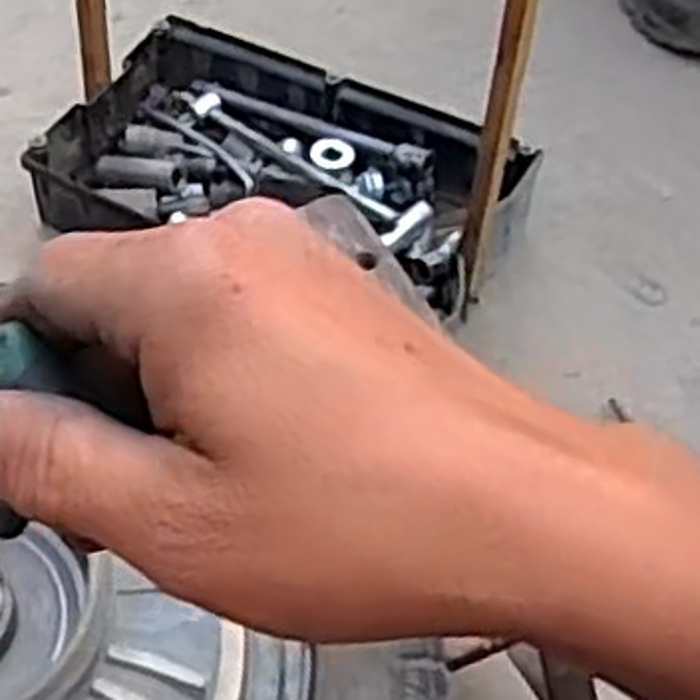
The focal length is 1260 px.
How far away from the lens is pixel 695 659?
248mm

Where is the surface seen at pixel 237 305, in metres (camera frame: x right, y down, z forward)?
(-0.022, -0.009, 0.244)

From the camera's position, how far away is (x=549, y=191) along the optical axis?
1.051 metres

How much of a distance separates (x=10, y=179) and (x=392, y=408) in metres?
0.846

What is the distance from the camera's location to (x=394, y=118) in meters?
1.029

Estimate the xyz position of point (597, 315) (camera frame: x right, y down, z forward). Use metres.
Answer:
(0.185, -0.028, 0.990)

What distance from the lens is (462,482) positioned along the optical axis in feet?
0.803

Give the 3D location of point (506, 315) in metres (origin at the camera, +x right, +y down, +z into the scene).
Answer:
(0.117, -0.028, 0.980)

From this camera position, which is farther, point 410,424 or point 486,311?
point 486,311

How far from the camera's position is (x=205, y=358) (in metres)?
0.241

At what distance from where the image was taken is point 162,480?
0.249 m

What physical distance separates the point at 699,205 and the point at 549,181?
0.117m

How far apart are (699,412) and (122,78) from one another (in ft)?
1.668

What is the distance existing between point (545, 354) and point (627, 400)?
2.59 inches

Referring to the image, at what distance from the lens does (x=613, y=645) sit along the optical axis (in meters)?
0.249

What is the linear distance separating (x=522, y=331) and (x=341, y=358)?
738mm

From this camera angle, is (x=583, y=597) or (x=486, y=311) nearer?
(x=583, y=597)

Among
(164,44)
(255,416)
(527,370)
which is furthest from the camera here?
(164,44)

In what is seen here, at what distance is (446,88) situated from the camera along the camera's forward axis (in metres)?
1.075

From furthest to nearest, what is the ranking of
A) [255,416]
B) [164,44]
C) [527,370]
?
[164,44] → [527,370] → [255,416]

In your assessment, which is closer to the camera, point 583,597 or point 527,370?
point 583,597

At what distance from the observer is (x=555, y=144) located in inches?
42.79

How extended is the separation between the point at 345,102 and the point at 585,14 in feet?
0.855
